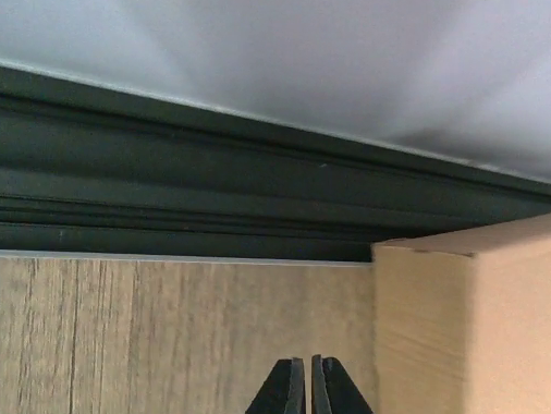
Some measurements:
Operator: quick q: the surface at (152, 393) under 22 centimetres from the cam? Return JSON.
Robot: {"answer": true}
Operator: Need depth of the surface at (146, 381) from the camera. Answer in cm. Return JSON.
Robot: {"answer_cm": 15.1}
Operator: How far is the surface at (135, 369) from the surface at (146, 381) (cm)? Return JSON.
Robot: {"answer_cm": 0.6}
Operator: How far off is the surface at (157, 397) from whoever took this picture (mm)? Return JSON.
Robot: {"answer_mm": 153}
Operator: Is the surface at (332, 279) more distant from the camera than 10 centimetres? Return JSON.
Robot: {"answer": true}
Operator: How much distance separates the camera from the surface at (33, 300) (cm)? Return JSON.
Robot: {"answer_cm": 13.5}
